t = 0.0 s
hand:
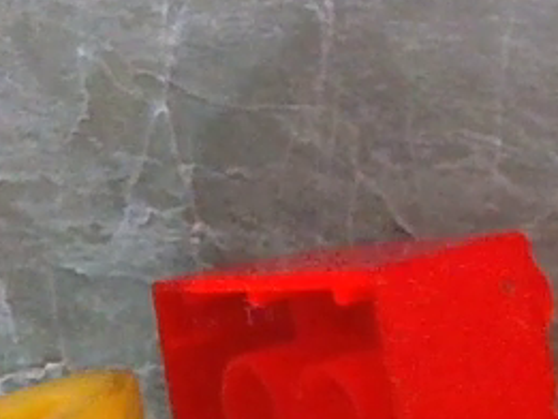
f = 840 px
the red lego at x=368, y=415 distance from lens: 83 mm.
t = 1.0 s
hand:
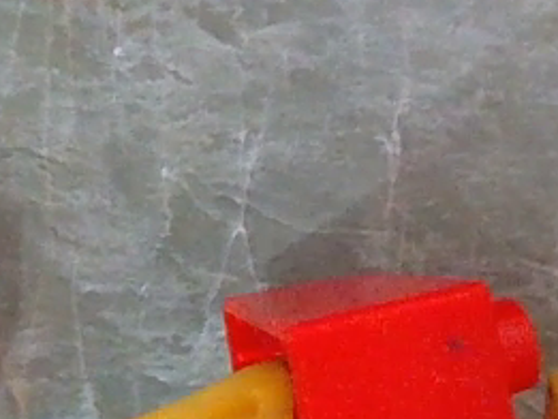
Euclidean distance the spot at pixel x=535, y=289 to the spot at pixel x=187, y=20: 65 mm.
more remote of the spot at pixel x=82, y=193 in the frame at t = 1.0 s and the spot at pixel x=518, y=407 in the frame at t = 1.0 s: The spot at pixel x=82, y=193 in the frame at t = 1.0 s.
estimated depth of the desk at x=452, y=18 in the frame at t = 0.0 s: 101 mm.
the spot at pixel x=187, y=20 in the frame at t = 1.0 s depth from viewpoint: 128 mm.
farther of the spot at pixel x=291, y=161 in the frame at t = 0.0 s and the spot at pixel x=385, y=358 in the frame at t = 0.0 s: The spot at pixel x=291, y=161 in the frame at t = 0.0 s.
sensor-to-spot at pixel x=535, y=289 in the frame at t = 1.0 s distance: 107 mm.
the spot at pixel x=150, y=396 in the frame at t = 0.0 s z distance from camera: 122 mm.
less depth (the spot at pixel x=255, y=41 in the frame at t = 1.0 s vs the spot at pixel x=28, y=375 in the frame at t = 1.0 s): The spot at pixel x=255, y=41 in the frame at t = 1.0 s.
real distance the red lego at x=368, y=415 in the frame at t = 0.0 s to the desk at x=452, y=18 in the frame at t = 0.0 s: 49 mm.
